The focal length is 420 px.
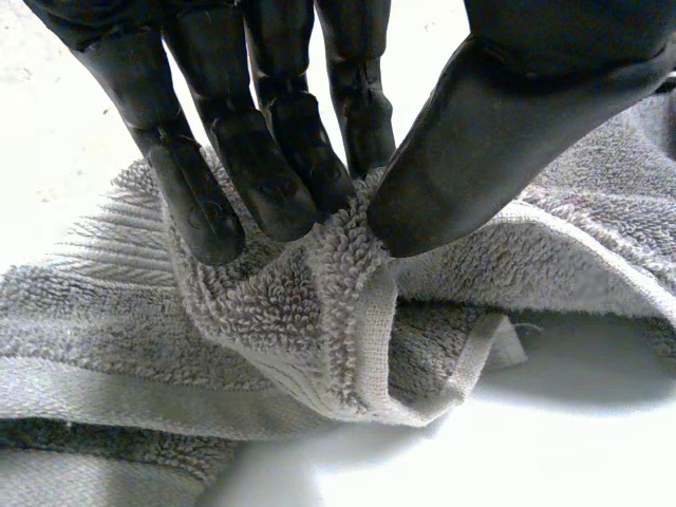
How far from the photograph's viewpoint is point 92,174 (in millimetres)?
621

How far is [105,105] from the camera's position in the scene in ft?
1.976

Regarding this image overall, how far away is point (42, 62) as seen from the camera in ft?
1.812

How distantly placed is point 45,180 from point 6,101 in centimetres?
10.8

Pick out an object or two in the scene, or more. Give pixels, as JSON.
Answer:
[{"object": "tabletop", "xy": [423, 454]}, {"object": "towel", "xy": [316, 307]}]

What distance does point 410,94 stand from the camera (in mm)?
824

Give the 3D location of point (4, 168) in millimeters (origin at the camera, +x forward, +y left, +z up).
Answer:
(567, 462, 122)

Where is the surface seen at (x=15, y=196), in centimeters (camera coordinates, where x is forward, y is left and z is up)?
(58.3, 45.9, 8.5)

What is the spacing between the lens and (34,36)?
540mm

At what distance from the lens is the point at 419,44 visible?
832 mm

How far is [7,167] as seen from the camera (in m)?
0.569

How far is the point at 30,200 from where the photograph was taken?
23.27 inches
